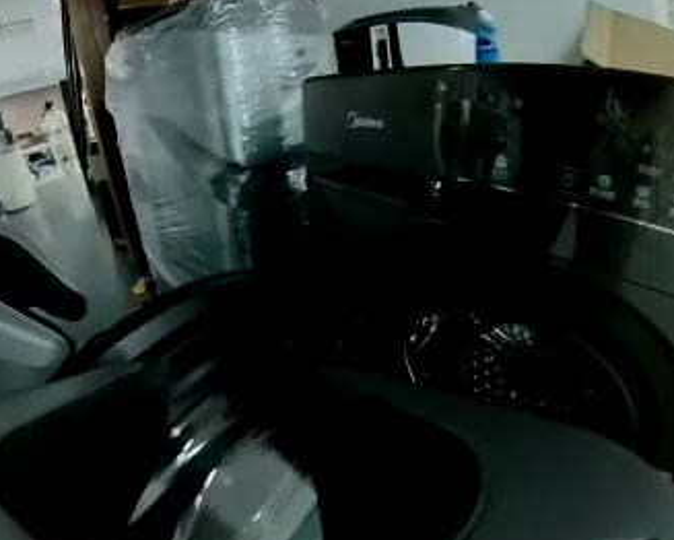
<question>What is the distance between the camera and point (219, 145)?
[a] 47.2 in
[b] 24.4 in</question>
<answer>[b] 24.4 in</answer>
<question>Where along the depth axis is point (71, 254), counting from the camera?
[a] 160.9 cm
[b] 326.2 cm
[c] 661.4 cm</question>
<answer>[a] 160.9 cm</answer>
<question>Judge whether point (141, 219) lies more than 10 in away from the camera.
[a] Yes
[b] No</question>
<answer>[a] Yes</answer>
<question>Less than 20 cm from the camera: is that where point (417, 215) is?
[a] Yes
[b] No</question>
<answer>[b] No</answer>
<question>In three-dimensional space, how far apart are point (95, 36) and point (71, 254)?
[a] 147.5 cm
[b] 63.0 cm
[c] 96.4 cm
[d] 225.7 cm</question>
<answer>[a] 147.5 cm</answer>
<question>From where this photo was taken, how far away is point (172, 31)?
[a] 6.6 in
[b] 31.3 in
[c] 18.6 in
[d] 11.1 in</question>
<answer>[c] 18.6 in</answer>
